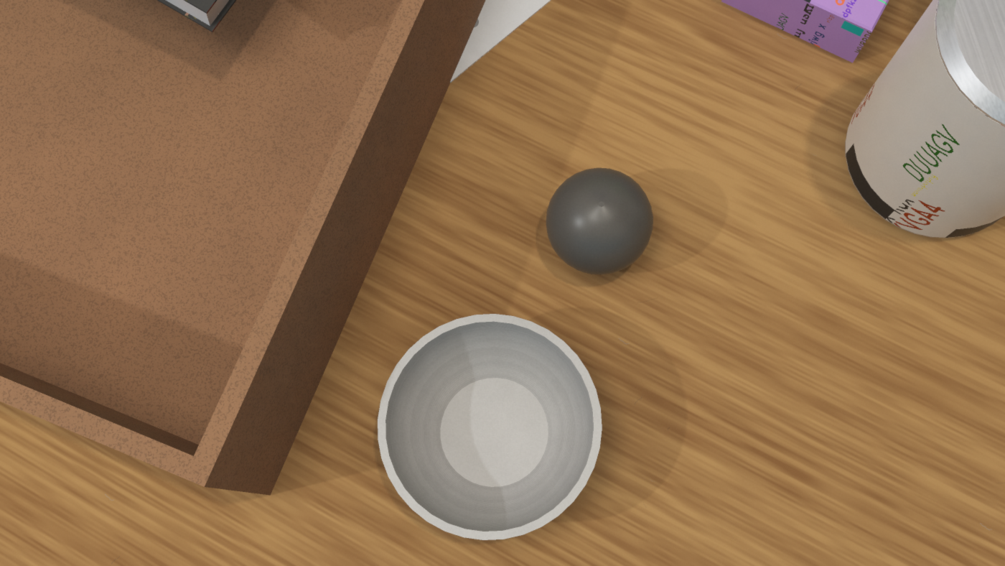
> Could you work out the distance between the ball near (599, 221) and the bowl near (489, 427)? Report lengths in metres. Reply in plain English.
Best guess: 0.093 metres.
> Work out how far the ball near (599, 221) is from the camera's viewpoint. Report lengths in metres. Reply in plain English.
Depth: 0.366 metres.
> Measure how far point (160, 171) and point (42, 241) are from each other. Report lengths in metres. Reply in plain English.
My estimate is 0.058 metres.
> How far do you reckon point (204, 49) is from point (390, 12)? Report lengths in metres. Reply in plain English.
That's roughly 0.086 metres.
